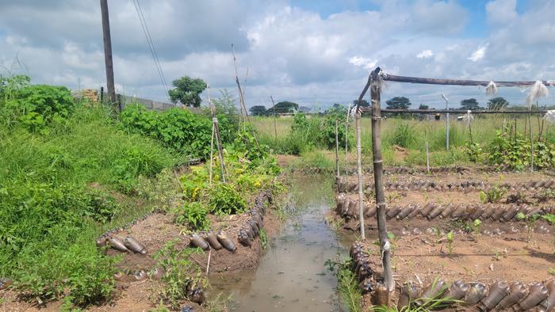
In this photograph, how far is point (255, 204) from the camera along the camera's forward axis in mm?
6734

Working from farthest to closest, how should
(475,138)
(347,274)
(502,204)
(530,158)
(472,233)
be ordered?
(475,138), (530,158), (502,204), (472,233), (347,274)

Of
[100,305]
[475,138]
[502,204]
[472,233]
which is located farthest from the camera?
[475,138]

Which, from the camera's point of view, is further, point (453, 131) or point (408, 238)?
point (453, 131)

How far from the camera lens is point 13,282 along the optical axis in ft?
13.1

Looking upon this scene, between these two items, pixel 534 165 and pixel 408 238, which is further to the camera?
pixel 534 165

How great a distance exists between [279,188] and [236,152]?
1.15m

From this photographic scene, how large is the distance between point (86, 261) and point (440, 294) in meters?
3.05

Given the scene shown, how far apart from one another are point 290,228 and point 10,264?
3.88 meters

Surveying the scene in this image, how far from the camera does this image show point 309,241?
6145 millimetres

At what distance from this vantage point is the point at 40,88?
9492 mm

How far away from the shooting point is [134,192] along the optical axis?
7.95m

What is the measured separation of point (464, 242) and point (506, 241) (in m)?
0.51

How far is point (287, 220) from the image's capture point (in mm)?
7352

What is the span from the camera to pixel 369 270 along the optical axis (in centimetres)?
413

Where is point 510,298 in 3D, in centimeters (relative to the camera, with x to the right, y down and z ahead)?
(186, 114, 337)

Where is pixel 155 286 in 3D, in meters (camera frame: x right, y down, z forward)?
(-1.15, 1.23, 3.97)

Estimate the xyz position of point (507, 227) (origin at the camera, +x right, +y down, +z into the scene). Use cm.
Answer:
(307, 96, 561)

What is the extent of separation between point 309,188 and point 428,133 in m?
7.29

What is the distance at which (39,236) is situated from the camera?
5.30 meters

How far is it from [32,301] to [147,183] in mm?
4195

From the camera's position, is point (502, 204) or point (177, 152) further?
point (177, 152)

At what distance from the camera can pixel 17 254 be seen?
4770 mm
